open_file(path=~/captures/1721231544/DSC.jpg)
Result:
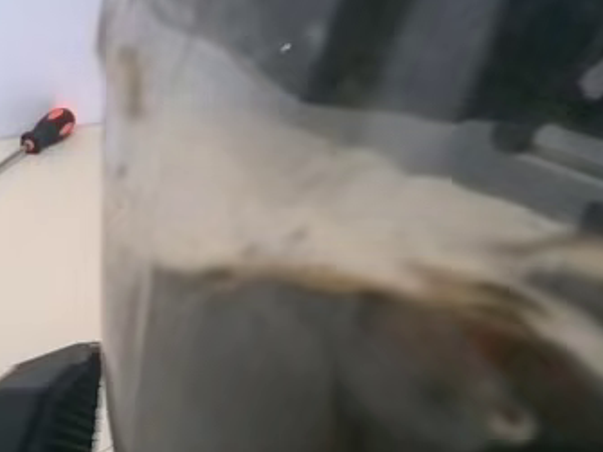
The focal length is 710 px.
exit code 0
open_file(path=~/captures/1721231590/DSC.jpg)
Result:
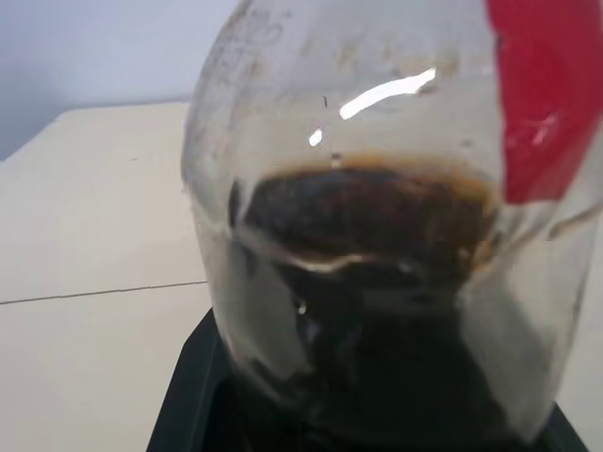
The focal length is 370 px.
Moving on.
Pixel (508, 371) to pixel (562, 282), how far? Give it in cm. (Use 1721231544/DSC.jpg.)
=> 1.3cm
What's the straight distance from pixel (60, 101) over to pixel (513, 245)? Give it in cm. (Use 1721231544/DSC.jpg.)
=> 65.9cm
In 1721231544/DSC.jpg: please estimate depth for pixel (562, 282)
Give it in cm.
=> 8.2cm
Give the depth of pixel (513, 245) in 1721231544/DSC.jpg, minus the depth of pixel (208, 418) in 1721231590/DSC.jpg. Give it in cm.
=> 2.6cm
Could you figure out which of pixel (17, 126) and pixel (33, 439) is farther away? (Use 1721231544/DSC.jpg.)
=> Pixel (17, 126)
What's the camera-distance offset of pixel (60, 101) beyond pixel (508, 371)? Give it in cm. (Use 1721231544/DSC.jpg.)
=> 60.5cm
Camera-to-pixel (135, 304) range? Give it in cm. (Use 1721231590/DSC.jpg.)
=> 24.0cm
